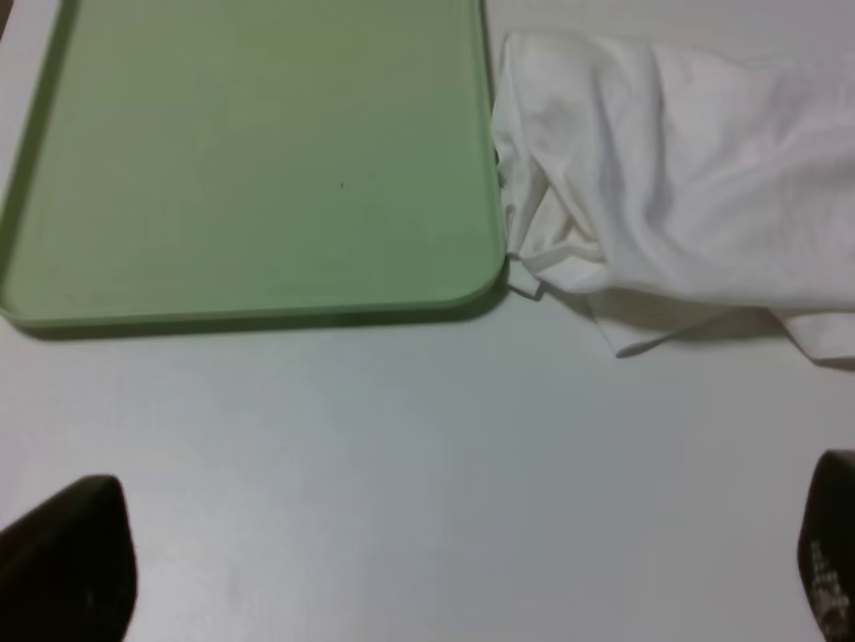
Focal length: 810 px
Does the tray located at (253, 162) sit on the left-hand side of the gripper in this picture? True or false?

true

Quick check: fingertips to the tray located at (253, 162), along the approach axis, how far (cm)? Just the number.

31.0

